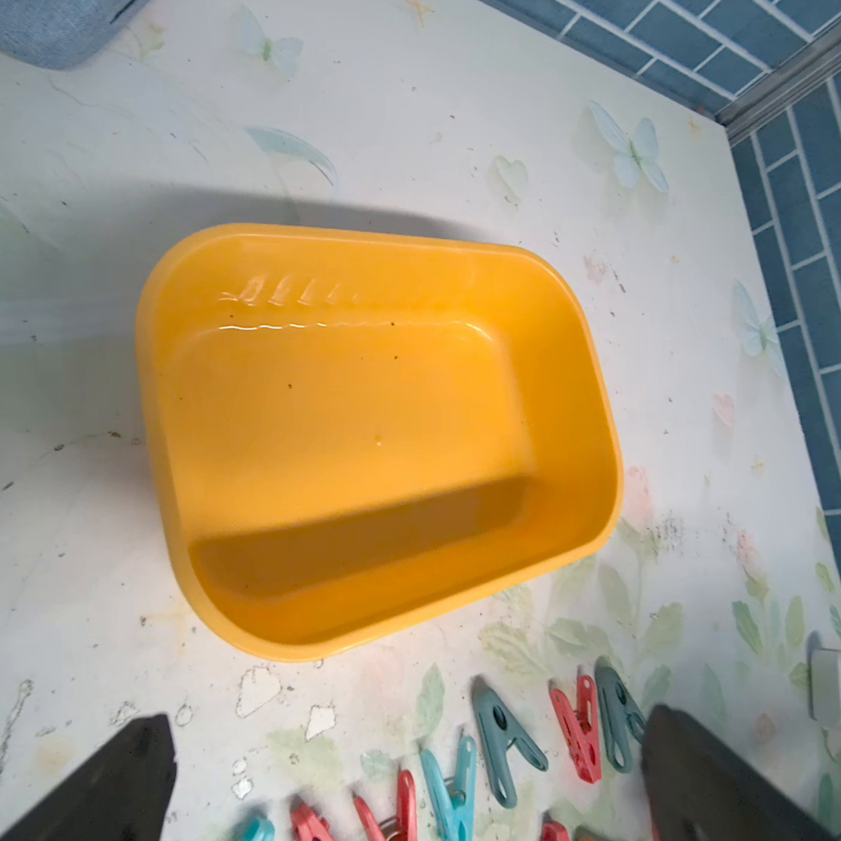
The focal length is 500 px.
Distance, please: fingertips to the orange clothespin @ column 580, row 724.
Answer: Estimated at 282 mm.
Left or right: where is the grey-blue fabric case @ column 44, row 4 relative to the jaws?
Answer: Left, no doubt.
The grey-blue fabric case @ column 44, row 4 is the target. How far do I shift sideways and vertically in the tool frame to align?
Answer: You'd move 156 mm to the left and 144 mm up.
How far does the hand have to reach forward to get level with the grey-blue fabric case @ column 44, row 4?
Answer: It's 210 mm.
